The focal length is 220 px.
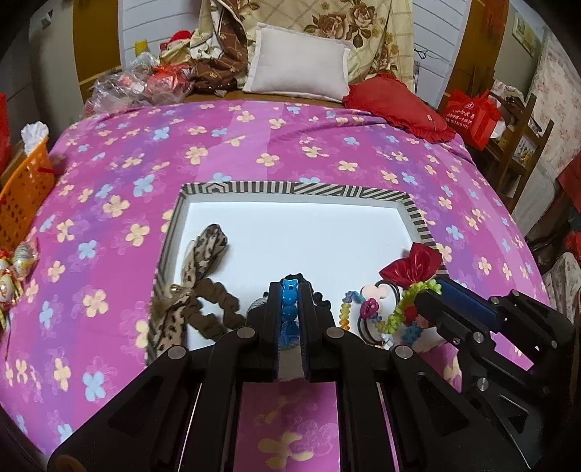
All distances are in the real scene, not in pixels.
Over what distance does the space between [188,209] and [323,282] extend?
20.2 cm

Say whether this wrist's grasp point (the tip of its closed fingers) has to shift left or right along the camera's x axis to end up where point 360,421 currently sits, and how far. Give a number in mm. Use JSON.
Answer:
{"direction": "right", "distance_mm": 19}

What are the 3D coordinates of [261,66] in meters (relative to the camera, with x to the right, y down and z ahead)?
(-0.102, -0.659, 0.673)

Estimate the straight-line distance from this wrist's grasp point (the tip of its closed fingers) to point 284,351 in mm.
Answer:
98

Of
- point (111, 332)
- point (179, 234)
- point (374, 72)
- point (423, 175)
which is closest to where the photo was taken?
point (111, 332)

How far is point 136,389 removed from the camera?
44mm

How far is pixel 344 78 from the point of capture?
0.730 metres

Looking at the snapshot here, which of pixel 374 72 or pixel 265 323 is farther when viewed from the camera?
pixel 374 72

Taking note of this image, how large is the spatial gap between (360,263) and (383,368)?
212 mm

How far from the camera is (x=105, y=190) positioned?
0.298 m

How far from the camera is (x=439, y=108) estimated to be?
0.967 m

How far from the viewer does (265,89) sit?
0.698m

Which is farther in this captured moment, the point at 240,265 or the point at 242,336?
the point at 240,265

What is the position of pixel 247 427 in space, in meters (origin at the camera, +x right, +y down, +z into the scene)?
(-0.037, 0.174, 0.148)

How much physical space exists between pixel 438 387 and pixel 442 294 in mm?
85

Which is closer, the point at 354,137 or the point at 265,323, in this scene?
the point at 265,323

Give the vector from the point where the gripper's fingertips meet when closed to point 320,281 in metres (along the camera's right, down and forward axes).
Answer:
(0.037, 0.015, 0.116)

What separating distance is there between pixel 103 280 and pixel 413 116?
2.894ft

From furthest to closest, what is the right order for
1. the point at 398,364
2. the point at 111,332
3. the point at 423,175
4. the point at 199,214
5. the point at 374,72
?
the point at 374,72, the point at 423,175, the point at 199,214, the point at 111,332, the point at 398,364

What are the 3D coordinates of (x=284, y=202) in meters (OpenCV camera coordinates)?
(-0.004, -0.049, 0.310)

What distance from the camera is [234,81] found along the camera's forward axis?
26.67 inches

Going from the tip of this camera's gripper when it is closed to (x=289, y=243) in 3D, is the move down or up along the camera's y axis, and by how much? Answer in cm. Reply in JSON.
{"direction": "up", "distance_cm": 2.8}

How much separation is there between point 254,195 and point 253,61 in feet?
2.444

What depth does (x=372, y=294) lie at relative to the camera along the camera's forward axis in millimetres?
238

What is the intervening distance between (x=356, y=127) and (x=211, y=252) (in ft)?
1.673

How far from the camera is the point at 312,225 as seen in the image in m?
0.294

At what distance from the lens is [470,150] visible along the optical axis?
79.3 cm
